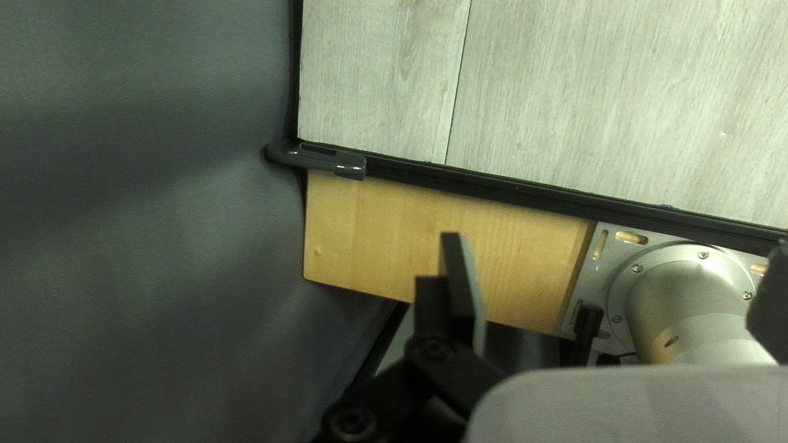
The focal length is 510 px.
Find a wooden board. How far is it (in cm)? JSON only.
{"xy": [377, 220], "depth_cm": 54.6}
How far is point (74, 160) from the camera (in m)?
0.315
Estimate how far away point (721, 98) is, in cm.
42.5
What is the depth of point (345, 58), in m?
0.491
